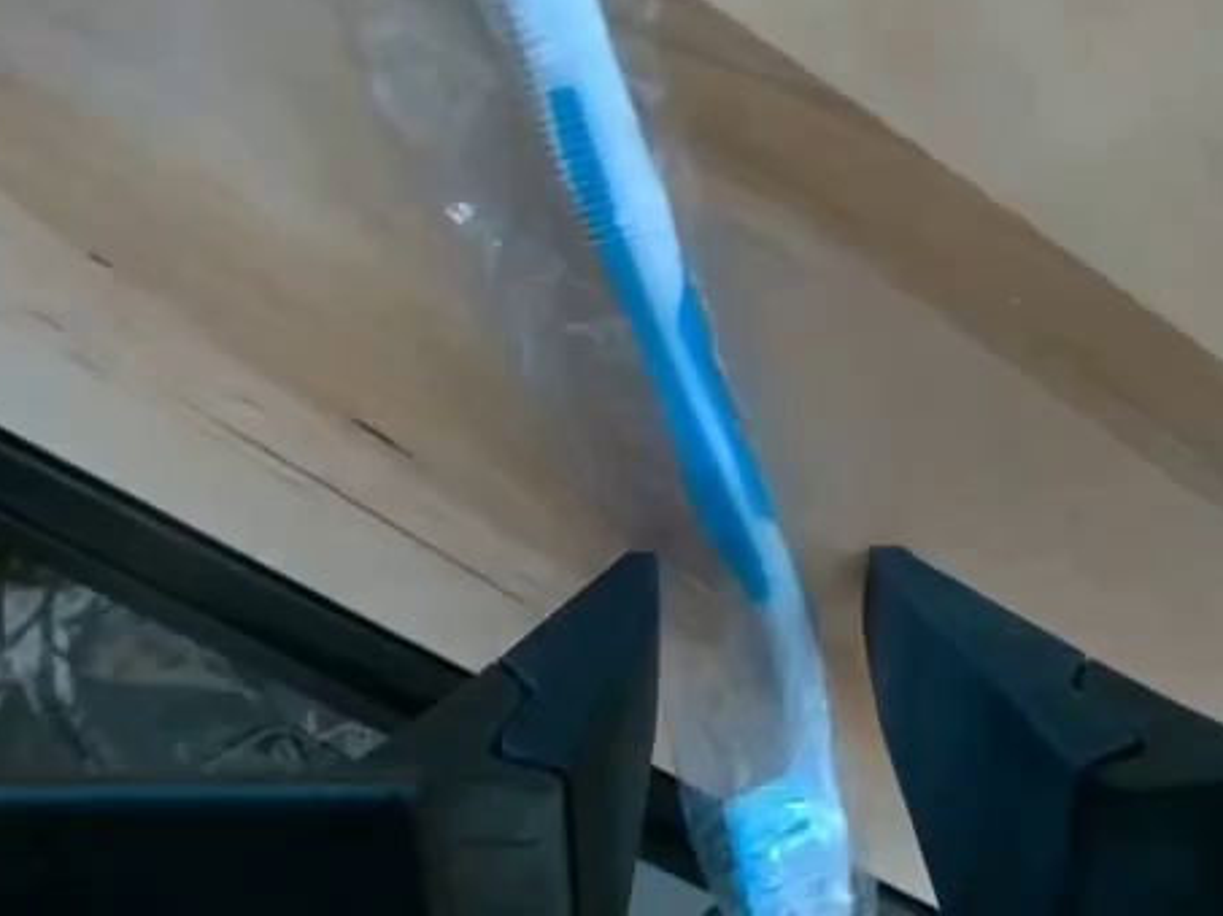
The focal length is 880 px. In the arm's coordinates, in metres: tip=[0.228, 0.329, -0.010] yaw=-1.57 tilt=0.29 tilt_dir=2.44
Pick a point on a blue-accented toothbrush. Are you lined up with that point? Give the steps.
Blue-accented toothbrush: at (786, 817)
Spot straight below the gripper: (776, 576)
Offset right in the image ≈ 0.005 m
Offset up in the image ≈ -0.027 m
Image right, in the arm's axes = (cos(yaw), sin(yaw)) = (cos(-1.57), sin(-1.57)) = (0.001, -1.000)
Image up, in the arm's axes = (-sin(yaw), cos(yaw)) = (1.000, 0.001)
Move = offset right × image right + offset up × image up = 0.005 × (0.001, -1.000) + (-0.027) × (1.000, 0.001) = (-0.027, -0.005) m
New position = tip + move = (0.228, 0.329) + (-0.027, -0.005) = (0.201, 0.324) m
Length of the move = √((-0.027)² + (-0.005)²) = 0.027 m
Lined up (within 0.02 m)? 0.027 ≥ 0.02, so no
